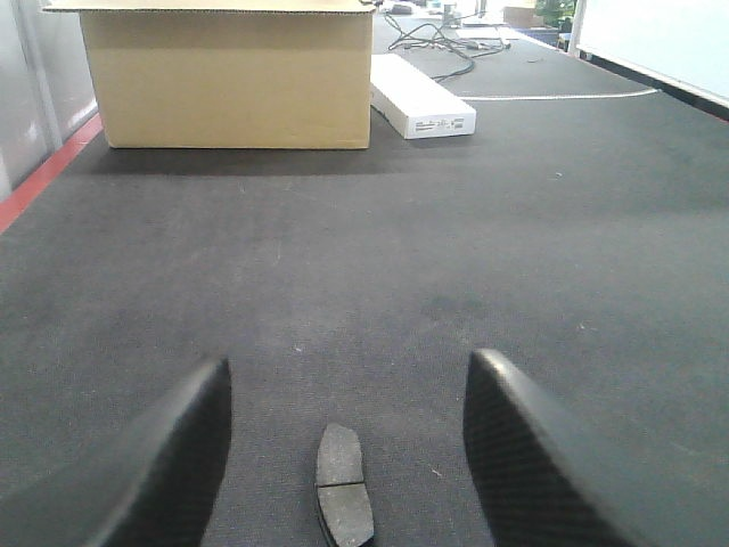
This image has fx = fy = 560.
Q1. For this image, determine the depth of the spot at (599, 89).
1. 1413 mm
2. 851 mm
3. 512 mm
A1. 1. 1413 mm

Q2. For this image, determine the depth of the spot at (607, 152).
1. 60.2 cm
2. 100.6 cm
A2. 2. 100.6 cm

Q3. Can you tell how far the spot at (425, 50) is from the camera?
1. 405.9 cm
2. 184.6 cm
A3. 2. 184.6 cm

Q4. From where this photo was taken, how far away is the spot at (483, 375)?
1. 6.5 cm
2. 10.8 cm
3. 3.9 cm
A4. 2. 10.8 cm

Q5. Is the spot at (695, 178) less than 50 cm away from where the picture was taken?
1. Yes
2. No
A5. 2. No

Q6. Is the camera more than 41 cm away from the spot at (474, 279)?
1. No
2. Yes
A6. 2. Yes

